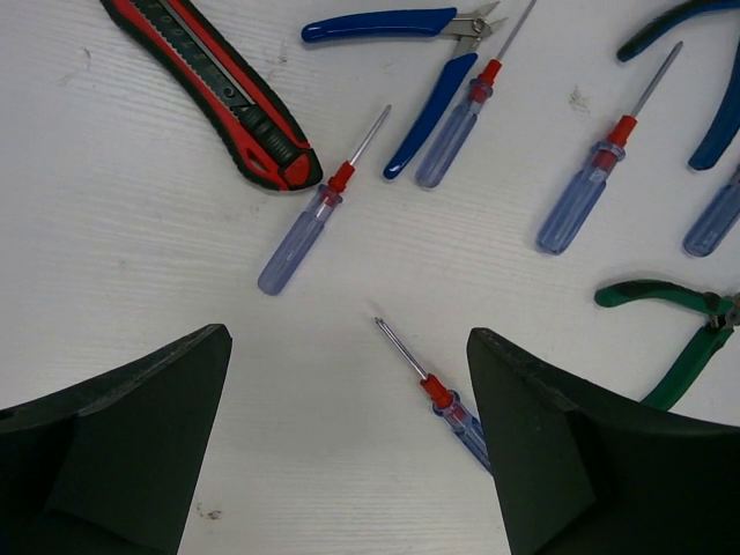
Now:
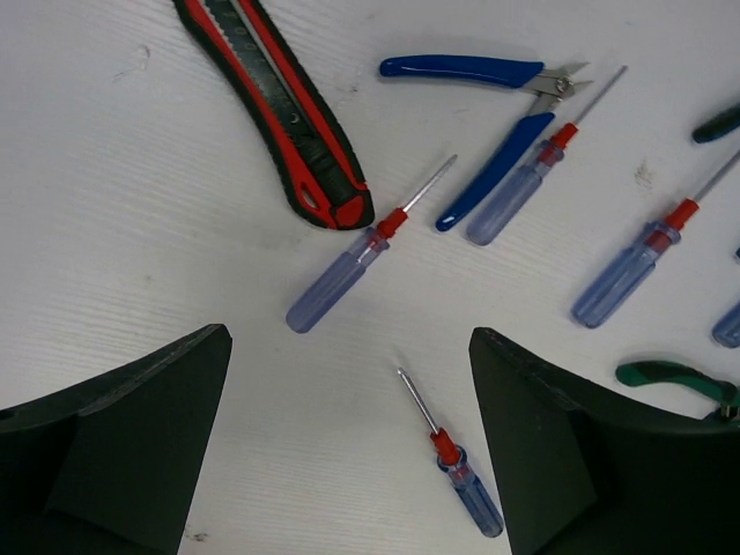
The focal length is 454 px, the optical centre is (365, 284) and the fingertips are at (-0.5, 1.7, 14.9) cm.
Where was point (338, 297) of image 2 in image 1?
[302, 256]
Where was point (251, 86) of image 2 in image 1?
[185, 67]
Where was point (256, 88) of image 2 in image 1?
[190, 69]
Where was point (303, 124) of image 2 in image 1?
[239, 95]
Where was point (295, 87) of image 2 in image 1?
[226, 63]
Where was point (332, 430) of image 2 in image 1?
[323, 390]
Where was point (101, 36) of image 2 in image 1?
[42, 45]
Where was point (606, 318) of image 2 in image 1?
[569, 241]
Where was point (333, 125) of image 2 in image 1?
[267, 92]
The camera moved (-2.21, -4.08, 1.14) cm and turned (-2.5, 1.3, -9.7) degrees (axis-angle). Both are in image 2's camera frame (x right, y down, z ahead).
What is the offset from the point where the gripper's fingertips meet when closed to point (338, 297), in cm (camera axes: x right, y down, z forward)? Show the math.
Same point in image 1: (302, 256)
Lens distortion: small
Corrected for the turn = (302, 256) rotated by (2.5, -1.3, 9.7) degrees = (299, 225)
Disparity in y = 225 − 297 = -72 px
Pixels from centre = 225 − 284 = -59 px
Depth = (focal length × move down − pixels from centre × move ahead) ÷ disparity = (454 × (-4.08) − (-59) × 1.14) ÷ (-72) = (-1852.32 − (-67.26)) ÷ (-72) = -1785.06 ÷ (-72) = 24.8 cm
Right of the camera = (x − centre x) × depth ÷ focal length = (338 − 365) × 24.8 ÷ 454 = -1.5 cm
Down from the camera = (y − centre y) × depth ÷ focal length = (297 − 284) × 24.8 ÷ 454 = 0.7 cm
Offset = (right, down, depth) − fingertips = (-1.5, 0.7, 24.8) − (-0.5, 1.7, 14.9) = (-1.0, -1.0, 9.9) cm
Is that point where the fingertips would close? no
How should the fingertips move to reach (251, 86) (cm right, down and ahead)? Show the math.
Same point in image 1: (185, 67)
Lens distortion: small
Corrected for the turn = (185, 67) rotated by (2.5, -1.3, 9.7) degrees = (211, 11)
Disparity in y = 11 − 86 = -75 px
Pixels from centre = 11 − 284 = -273 px
Depth = (focal length × move down − pixels from centre × move ahead) ÷ disparity = (454 × (-4.08) − (-273) × 1.14) ÷ (-75) = (-1852.32 − (-311.22)) ÷ (-75) = -1541.1 ÷ (-75) = 20.5 cm
Right of the camera ≈ -5.2 cm
Down from the camera ≈ -9.1 cm
Offset = (right, down, depth) − fingertips = (-5.2, -9.1, 20.5) − (-0.5, 1.7, 14.9) = (-4.7, -10.8, 5.6) cm
Is that point where the fingertips would close? no
